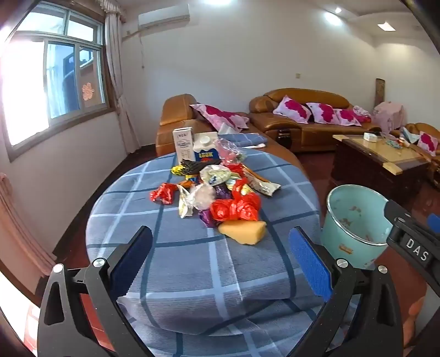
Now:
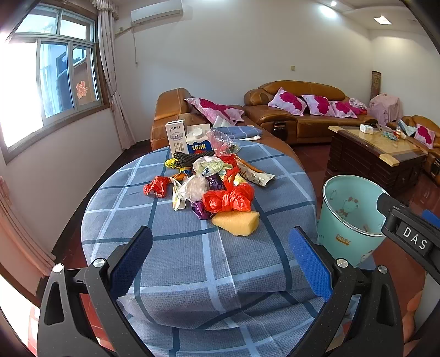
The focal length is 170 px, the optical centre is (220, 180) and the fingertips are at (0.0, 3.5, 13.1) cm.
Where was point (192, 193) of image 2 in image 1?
[200, 201]
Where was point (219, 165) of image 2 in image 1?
[227, 174]
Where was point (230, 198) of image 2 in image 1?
[238, 208]
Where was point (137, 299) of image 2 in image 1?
[142, 304]
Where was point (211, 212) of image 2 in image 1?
[218, 220]
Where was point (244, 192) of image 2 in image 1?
[251, 202]
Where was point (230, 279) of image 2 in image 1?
[236, 287]
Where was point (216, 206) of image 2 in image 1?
[223, 215]
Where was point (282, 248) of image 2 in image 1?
[287, 257]
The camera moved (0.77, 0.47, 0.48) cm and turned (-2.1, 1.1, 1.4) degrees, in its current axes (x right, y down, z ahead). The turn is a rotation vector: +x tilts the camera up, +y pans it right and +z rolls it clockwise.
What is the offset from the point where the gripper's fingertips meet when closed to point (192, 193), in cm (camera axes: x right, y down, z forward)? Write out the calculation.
Same point in image 1: (200, 201)
Lens distortion: small
Corrected for the turn = (200, 201) rotated by (2.1, -1.1, -1.4) degrees = (197, 195)
Disparity in x = 197 - 192 = 5 px, too small to triangulate
Depth ≈ 28.1 cm
Right of the camera = (x - centre x) · depth / focal length = (192 - 220) · 28.1 / 170 = -4.6 cm
Down from the camera = (y - centre y) · depth / focal length = (193 - 180) · 28.1 / 170 = 2.1 cm
Offset = (right, down, depth) - fingertips = (-4.6, 2.1, 28.1) - (0.0, 3.5, 13.1) = (-4.6, -1.4, 15.0) cm
Would the fingertips close on that exact spot? no
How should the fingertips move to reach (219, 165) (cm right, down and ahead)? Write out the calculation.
Same point in image 1: (227, 174)
Lens distortion: small
Corrected for the turn = (227, 174) rotated by (2.1, -1.1, -1.4) degrees = (224, 168)
Disparity in x = 224 - 219 = 5 px, too small to triangulate
Depth ≈ 34.8 cm
Right of the camera = (x - centre x) · depth / focal length = (219 - 220) · 34.8 / 170 = -0.2 cm
Down from the camera = (y - centre y) · depth / focal length = (165 - 180) · 34.8 / 170 = -3.1 cm
Offset = (right, down, depth) - fingertips = (-0.2, -3.1, 34.8) - (0.0, 3.5, 13.1) = (-0.2, -6.6, 21.7) cm
Would the fingertips close on that exact spot? no
